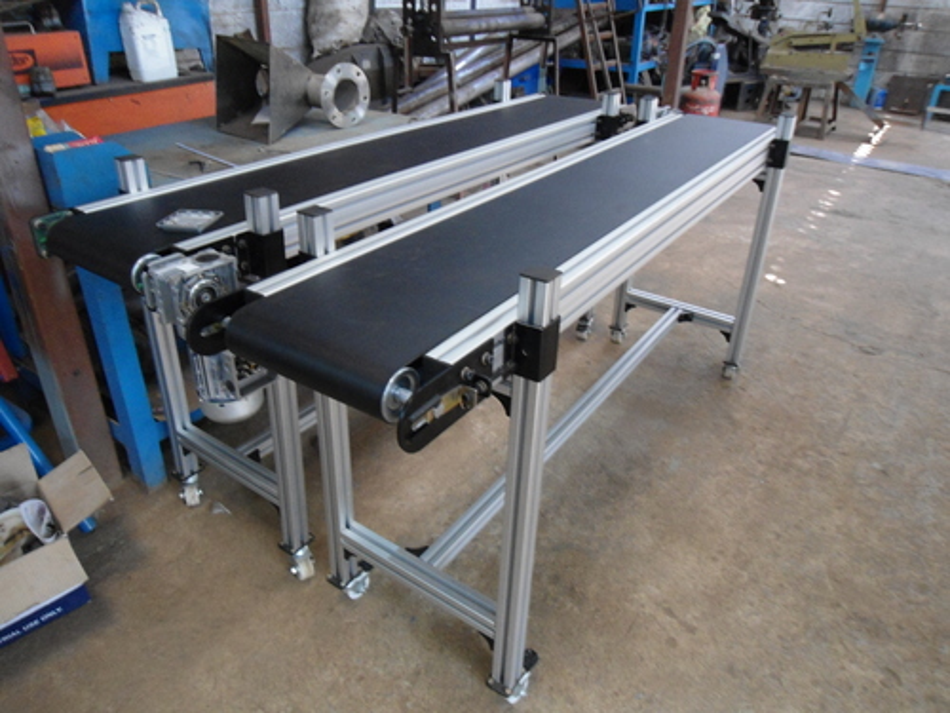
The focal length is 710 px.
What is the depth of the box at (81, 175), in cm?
168.7
